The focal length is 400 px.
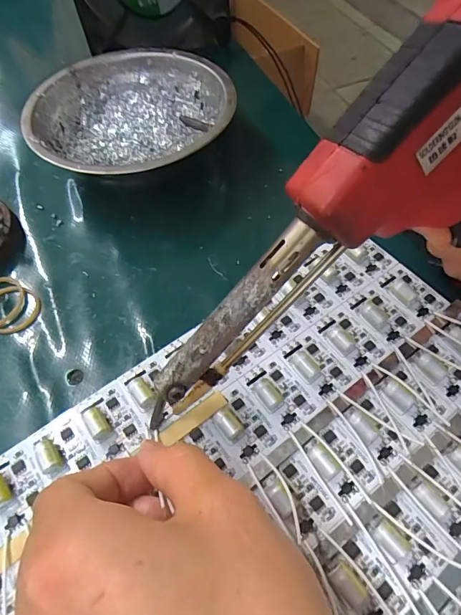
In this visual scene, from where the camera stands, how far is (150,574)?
0.087 m

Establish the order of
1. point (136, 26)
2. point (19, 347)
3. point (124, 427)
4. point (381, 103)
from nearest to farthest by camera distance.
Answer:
point (381, 103) → point (124, 427) → point (19, 347) → point (136, 26)

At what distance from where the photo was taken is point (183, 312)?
21.2cm

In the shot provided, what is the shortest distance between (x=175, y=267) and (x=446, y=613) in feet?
0.620

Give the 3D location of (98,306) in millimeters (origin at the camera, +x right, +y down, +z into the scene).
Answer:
(-71, -1, 216)

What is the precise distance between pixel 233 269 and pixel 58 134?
0.156m

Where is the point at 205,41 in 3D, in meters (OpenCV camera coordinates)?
(-0.023, -0.237, 0.356)

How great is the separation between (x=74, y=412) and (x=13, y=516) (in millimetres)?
45

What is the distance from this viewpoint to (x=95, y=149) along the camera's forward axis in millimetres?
270

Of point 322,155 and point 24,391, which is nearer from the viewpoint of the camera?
point 322,155

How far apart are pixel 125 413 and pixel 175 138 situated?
18.4 cm

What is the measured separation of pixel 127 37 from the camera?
1.139 ft

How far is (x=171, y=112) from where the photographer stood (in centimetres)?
27.5

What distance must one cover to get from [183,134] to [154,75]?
62 mm

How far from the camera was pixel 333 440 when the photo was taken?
0.563 ft

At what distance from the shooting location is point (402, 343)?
0.635 feet

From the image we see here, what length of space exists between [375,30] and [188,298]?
8.599 feet

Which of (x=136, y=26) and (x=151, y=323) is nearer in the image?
(x=151, y=323)

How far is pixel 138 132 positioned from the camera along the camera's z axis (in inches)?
10.64

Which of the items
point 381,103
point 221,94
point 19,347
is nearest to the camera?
point 381,103

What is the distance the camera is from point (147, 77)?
0.295 meters

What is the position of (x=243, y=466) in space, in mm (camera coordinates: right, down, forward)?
(6, 66, 167)

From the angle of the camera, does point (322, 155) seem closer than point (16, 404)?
Yes
